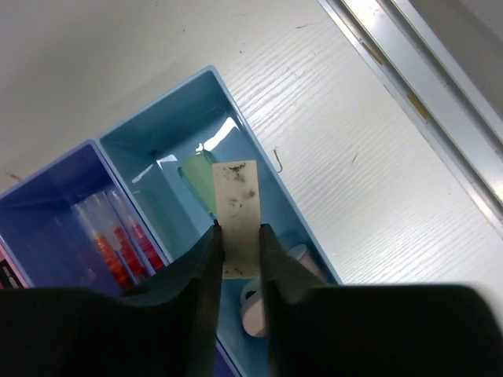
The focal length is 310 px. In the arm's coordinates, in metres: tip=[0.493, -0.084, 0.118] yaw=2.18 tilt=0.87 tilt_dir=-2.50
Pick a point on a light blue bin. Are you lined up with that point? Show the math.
Light blue bin: at (145, 149)
Where the gripper would land, going straight down: (242, 230)
Error right in the picture: about -0.072 m
Error up in the picture: about 0.048 m
Picture right, in the arm's axes = (cos(yaw), sin(yaw)) = (cos(2.18), sin(2.18)) = (-0.572, 0.820)
Picture up, in the arm's axes = (-sin(yaw), cos(yaw)) = (-0.820, -0.572)
Move = error right * picture right + error up * picture up = -0.072 * (-0.572, 0.820) + 0.048 * (-0.820, -0.572) = (0.002, -0.086) m
Target = tip + move = (0.493, -0.084) + (0.002, -0.086) = (0.495, -0.170) m
Length of the move = sqrt(0.002^2 + (-0.086)^2) = 0.086 m
Lined up (within 0.02 m)? 0.086 >= 0.02, so no
